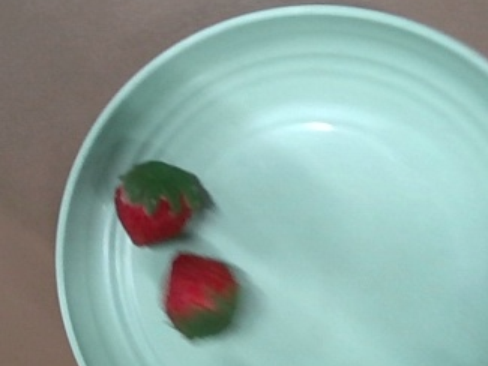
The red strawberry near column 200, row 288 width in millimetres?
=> 28
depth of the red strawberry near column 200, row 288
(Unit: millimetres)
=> 223
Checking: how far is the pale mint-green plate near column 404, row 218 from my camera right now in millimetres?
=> 224
